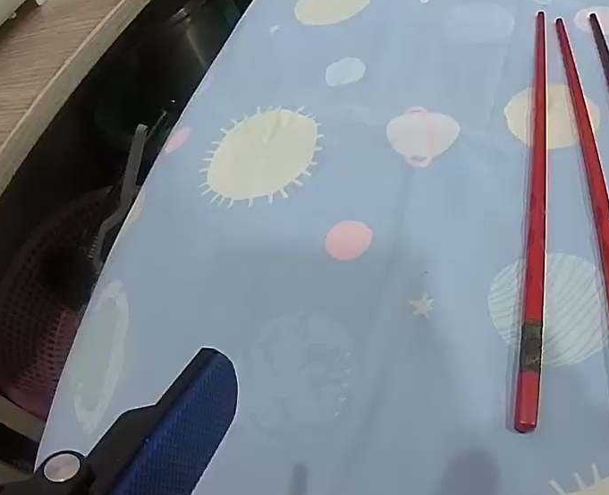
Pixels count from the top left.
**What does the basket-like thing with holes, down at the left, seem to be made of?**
It looks like it's made of plastic.

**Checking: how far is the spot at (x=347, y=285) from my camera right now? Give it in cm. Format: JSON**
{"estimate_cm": 22.0}

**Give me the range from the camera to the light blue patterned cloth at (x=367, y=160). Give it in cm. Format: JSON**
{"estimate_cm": 25.4}

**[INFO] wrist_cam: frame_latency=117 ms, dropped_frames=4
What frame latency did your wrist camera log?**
The log gives a frame latency of 117 ms.

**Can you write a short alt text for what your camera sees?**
Red chopsticks lie on a pale blue surface printed with suns, planets and stars, with a dark blue gripper finger at the lower left.

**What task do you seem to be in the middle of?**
Possibly picking up or arranging chopsticks

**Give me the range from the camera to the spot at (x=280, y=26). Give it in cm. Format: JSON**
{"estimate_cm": 34.9}

